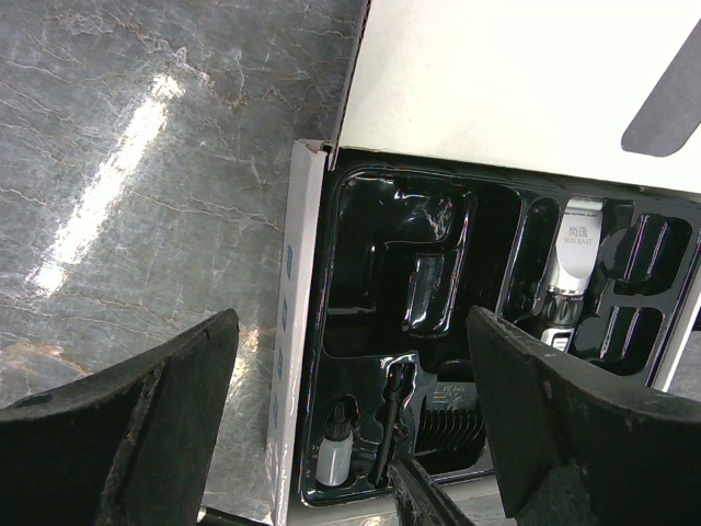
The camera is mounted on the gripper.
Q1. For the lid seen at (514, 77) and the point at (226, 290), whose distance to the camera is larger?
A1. The point at (226, 290)

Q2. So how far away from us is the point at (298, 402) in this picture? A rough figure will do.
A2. Roughly 21 cm

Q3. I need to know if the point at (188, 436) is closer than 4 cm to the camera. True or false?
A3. False

